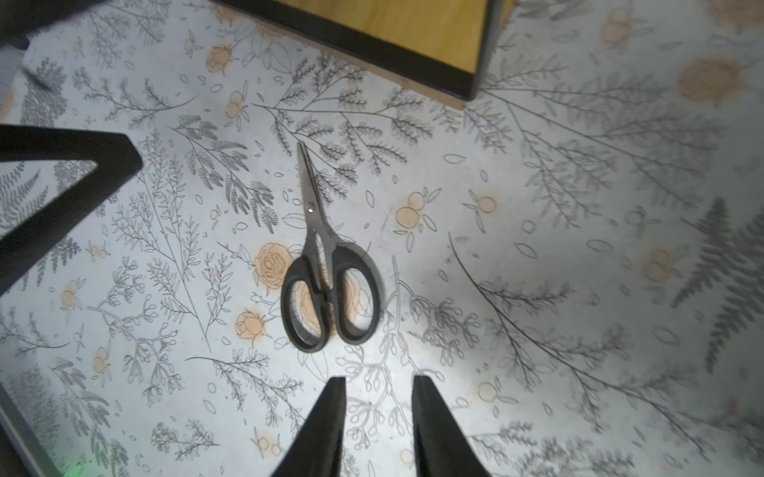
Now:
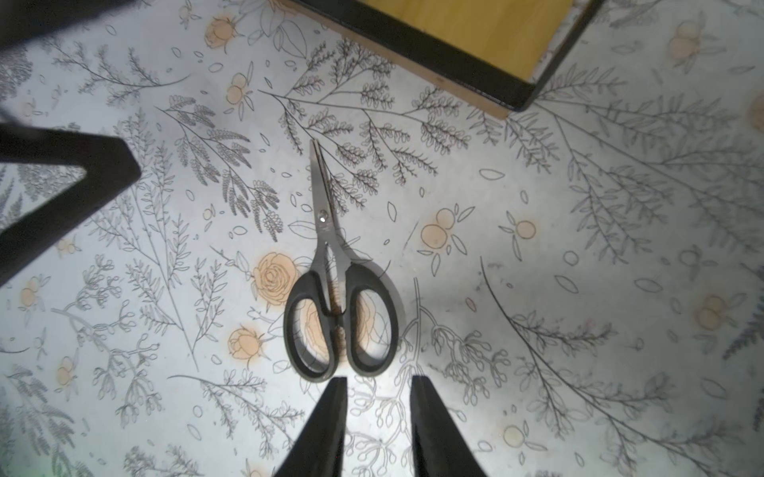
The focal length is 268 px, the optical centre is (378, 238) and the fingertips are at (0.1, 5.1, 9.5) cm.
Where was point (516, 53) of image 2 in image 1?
[466, 50]
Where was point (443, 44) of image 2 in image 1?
[404, 50]
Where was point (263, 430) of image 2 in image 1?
[268, 401]
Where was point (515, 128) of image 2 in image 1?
[472, 117]
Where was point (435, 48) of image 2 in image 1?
[397, 53]
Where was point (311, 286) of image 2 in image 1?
[302, 269]
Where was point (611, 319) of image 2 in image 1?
[568, 279]
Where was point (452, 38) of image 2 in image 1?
[411, 44]
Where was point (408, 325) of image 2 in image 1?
[389, 298]
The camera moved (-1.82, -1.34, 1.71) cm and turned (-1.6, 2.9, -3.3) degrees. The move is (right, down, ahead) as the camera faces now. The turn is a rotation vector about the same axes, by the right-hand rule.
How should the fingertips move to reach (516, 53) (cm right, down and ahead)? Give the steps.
Match in image 1: (466, 50)
Lens distortion: small
Without the rotation = (466, 50) rotated by (1.6, -2.9, 3.3) degrees = (464, 47)
Disparity in x = 464 - 516 = -52 px
Pixels from centre = 464 - 378 = 86 px
Depth = (focal length * move right - pixels from centre * move ahead) / disparity = (268 * (-1.82) - 86 * 1.71) / (-52) = (-487.76 - 147.06) / (-52) = -634.82 / (-52) = 12.2 cm
Right of the camera ~ 6.3 cm
Down from the camera ~ -7.9 cm
From the fingertips = (right, down, depth) - fingertips = (6.3, -7.9, 12.2) - (0.1, 5.1, 9.5) = (6.2, -13.0, 2.7) cm
Would closing now pinch that exact spot? no
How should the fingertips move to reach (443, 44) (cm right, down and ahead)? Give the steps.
Match in image 1: (404, 50)
Lens distortion: small
Without the rotation = (404, 50) rotated by (1.6, -2.9, 3.3) degrees = (402, 41)
Disparity in x = 402 - 443 = -41 px
Pixels from centre = 402 - 378 = 24 px
Depth = (focal length * move right - pixels from centre * move ahead) / disparity = (268 * (-1.82) - 24 * 1.71) / (-41) = (-487.76 - 41.04) / (-41) = -528.8 / (-41) = 12.9 cm
Right of the camera ~ 3.1 cm
Down from the camera ~ -8.7 cm
From the fingertips = (right, down, depth) - fingertips = (3.1, -8.7, 12.9) - (0.1, 5.1, 9.5) = (3.0, -13.8, 3.4) cm
Would closing now pinch that exact spot? no
